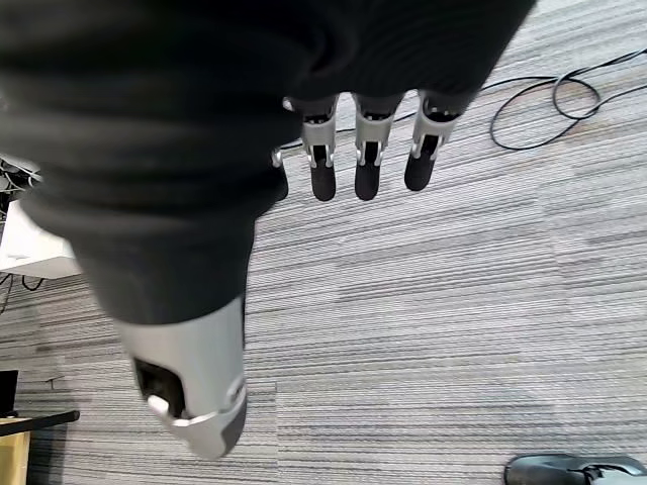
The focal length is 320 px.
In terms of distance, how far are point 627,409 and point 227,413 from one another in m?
0.66

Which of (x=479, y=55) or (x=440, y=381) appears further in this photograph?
(x=440, y=381)

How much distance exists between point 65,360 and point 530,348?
1.12m

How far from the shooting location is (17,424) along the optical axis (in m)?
0.71

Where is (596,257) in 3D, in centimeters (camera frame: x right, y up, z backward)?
(48.2, 0.2, -53.1)

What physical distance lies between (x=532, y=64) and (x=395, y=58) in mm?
830

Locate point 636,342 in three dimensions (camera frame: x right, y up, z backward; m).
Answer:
(0.504, -0.130, -0.482)

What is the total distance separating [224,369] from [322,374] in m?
0.61

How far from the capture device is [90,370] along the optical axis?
0.85 meters

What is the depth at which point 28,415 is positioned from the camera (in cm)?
88.7

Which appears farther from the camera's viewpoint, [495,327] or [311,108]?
[495,327]

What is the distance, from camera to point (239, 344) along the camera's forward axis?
7.2 centimetres

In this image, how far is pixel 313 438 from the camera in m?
0.61

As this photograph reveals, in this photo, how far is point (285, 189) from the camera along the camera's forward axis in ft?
0.26

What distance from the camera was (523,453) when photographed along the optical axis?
0.49 metres

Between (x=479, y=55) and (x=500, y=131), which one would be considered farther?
(x=500, y=131)

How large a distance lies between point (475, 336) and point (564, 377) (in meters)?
0.14

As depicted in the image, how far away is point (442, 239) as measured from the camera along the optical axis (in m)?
0.62

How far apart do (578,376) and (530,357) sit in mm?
69

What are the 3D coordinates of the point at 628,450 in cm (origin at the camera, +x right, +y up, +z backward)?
(46.4, -28.0, -44.8)

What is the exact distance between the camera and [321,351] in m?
0.65

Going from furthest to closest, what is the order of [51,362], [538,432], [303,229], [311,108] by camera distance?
[51,362] > [303,229] > [538,432] > [311,108]

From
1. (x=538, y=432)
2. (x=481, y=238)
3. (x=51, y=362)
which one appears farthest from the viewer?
(x=51, y=362)
